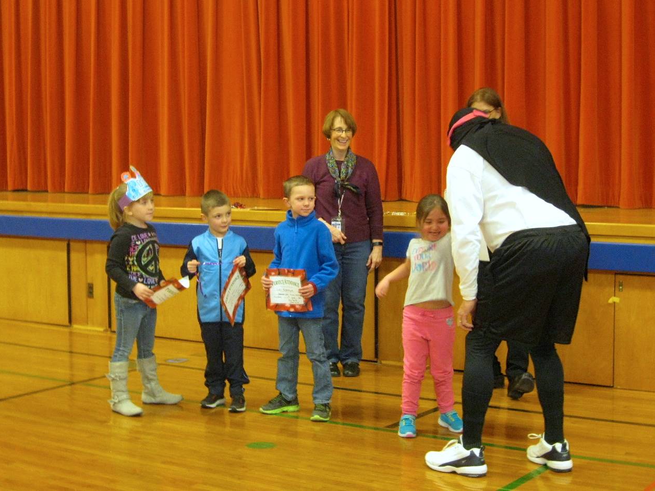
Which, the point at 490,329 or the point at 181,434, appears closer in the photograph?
the point at 490,329

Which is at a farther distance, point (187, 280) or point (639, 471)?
point (187, 280)

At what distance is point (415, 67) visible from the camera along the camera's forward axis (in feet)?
22.0

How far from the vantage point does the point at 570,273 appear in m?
3.25

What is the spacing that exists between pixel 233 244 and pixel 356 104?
2880mm

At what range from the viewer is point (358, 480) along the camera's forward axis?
3375mm

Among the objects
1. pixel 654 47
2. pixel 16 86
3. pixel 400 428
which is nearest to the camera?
pixel 400 428

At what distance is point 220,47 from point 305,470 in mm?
5035

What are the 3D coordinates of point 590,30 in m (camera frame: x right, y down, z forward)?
(1.71, -1.40, 6.00)

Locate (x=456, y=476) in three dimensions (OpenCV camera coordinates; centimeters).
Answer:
(47, 85, 340)

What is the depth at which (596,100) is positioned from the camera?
238 inches

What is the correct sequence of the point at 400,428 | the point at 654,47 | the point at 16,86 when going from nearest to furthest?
the point at 400,428 < the point at 654,47 < the point at 16,86

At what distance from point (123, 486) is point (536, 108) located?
414 cm

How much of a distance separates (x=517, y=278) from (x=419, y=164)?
141 inches

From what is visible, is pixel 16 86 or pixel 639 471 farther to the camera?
pixel 16 86

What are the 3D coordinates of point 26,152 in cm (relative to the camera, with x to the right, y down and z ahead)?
(-296, -91, 909)

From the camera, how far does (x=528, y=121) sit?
638 cm

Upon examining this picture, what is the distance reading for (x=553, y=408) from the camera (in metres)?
3.38

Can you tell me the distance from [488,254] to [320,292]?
90 cm

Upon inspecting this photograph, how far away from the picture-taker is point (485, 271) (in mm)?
3275

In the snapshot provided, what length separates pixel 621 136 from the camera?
6.01 metres

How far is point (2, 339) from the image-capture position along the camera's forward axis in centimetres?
613

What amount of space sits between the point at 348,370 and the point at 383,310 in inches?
18.4
